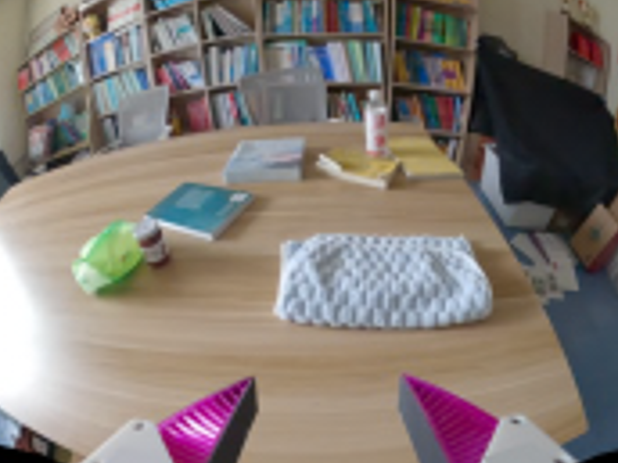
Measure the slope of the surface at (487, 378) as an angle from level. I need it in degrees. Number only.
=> 0
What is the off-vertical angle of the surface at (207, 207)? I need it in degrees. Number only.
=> 88
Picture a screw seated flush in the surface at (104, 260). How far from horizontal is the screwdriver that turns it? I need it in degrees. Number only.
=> 40
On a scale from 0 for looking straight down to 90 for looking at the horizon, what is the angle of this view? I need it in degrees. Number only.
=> 52
